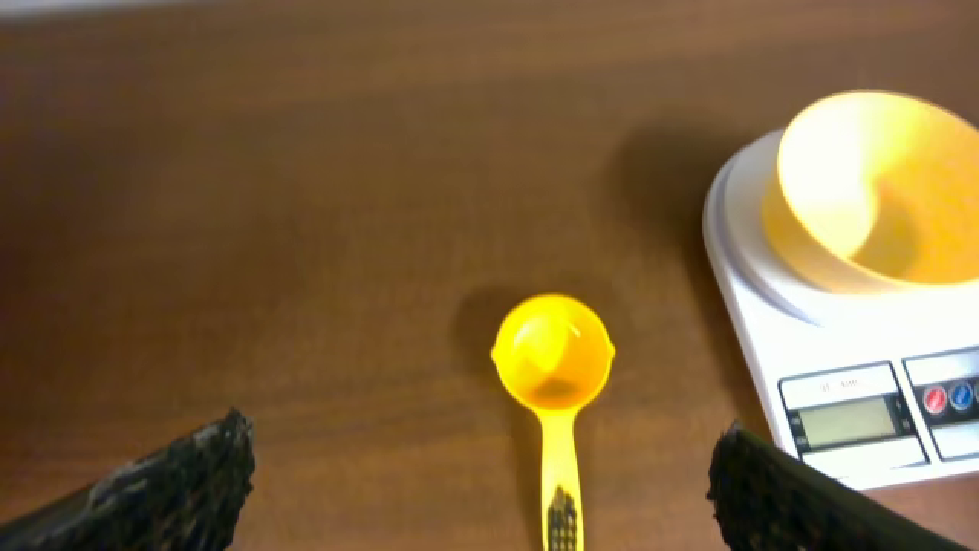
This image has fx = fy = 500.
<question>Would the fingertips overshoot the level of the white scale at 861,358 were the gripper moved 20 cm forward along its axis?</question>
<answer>yes</answer>
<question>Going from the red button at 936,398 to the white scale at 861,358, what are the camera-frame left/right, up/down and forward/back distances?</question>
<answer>3.7 cm left; 2.1 cm up; 0.6 cm forward</answer>
